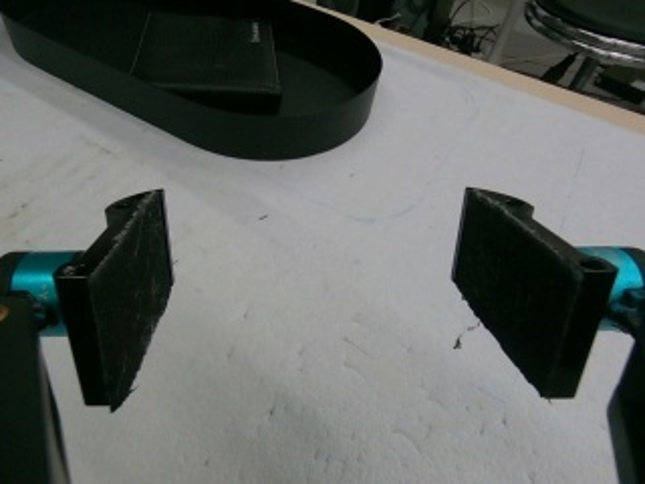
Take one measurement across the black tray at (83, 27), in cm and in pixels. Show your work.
Physical span ≈ 20.7 cm
Opposite edges: (65, 79), (375, 79)
Span in the image = 375 - 65 = 310 px
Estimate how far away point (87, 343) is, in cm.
7.4
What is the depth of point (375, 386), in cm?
16.7
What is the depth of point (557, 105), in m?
0.319
